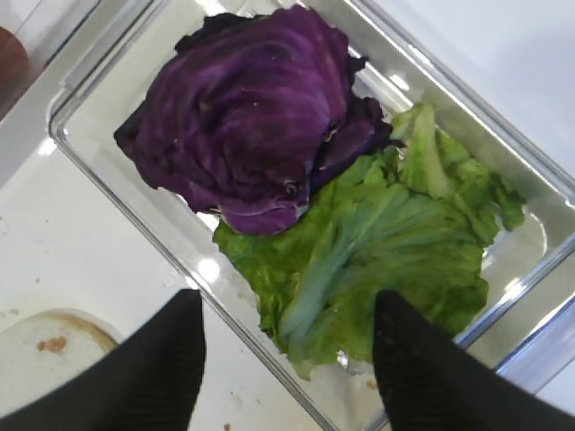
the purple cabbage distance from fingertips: 4 inches
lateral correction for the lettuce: Right
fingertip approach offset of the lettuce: 3 inches
